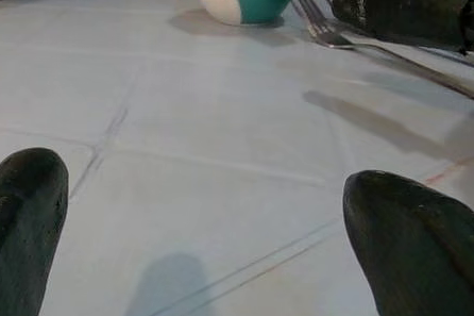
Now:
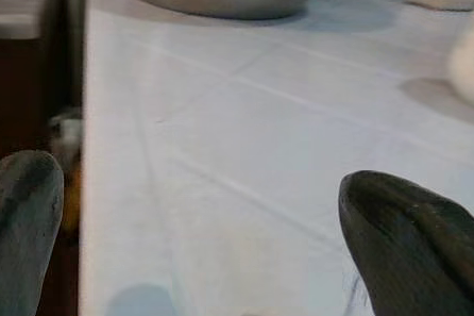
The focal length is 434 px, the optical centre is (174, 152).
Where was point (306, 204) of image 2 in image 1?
[69, 123]
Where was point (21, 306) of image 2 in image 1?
on the gripper
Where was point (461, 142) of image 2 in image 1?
[207, 50]
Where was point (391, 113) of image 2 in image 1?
[156, 42]
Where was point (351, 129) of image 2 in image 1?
[119, 61]
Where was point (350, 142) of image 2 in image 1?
[116, 71]
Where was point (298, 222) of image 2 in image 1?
[60, 137]
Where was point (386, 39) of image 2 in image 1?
out of view
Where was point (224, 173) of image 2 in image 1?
[1, 120]
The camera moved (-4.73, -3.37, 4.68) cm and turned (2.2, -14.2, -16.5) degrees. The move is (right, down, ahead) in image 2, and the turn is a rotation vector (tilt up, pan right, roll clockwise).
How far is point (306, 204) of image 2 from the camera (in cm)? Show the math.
In image 1: (69, 123)
Lens distortion: small
Without the rotation = (69, 123) rotated by (-2.2, 14.2, 16.5) degrees = (187, 127)
Shift in x = 187 - 306 = -119 px
Pixels from centre = 187 - 174 = 13 px
Depth = (focal length · move right - pixels from centre · move ahead) / shift = (434 · (-4.73) - 13 · 4.68) / (-119) = (-2052.82 - 60.84) / (-119) = -2113.66 / (-119) = 17.8 cm
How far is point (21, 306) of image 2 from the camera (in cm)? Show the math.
In image 1: it moves with the camera, so can't triangulate
Depth by eye ≈ 7.7 cm
